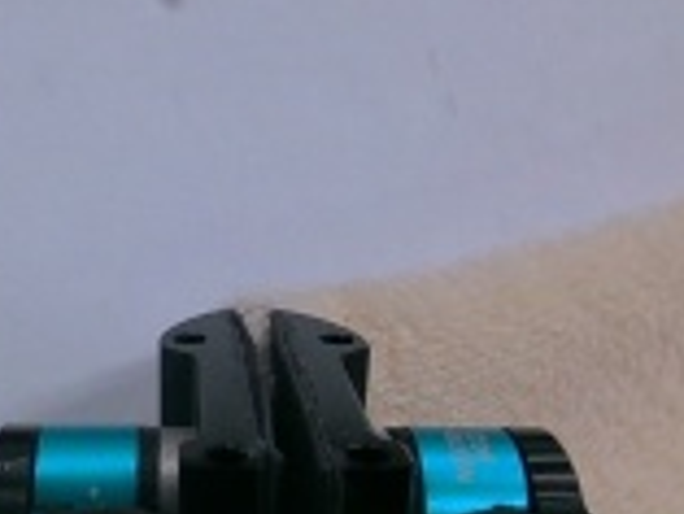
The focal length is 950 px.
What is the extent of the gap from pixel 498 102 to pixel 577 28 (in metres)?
0.039

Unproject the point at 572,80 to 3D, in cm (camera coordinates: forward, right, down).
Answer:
(21.5, 4.7, -3.6)

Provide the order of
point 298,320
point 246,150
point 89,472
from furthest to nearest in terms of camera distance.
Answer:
point 246,150 > point 298,320 > point 89,472

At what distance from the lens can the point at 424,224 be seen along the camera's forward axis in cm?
17.2

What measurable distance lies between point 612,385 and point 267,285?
0.058m

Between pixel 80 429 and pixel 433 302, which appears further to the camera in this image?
pixel 433 302

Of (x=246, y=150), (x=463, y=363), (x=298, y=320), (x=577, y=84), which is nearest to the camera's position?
(x=298, y=320)

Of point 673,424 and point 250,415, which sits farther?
point 673,424

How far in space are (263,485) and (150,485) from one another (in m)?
0.010

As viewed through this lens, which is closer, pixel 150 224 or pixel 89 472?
pixel 89 472

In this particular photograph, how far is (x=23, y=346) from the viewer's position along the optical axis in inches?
5.06

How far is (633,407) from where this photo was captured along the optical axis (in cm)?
16.1

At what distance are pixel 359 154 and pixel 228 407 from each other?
0.098 m

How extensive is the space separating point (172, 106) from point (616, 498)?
3.84 inches

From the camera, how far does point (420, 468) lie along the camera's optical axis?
3.31 inches

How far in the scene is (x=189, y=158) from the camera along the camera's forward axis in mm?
163

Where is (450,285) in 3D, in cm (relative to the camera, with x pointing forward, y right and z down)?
(16.4, 1.7, 0.5)

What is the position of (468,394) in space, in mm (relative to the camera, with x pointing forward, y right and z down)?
(143, 18, 20)

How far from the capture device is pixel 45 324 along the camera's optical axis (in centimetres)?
13.2

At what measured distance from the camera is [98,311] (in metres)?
0.137

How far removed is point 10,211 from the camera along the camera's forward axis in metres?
0.143

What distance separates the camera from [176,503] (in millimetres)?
79
